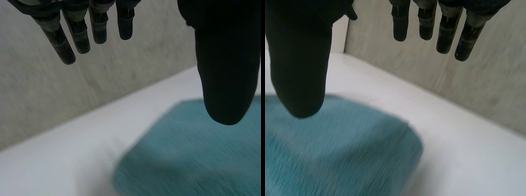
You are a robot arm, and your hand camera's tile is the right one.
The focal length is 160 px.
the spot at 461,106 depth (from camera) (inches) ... 24.3
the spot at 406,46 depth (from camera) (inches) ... 27.7
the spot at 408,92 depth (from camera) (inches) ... 24.6
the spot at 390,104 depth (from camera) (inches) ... 19.9
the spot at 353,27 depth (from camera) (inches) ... 34.0
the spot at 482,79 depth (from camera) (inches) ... 22.1
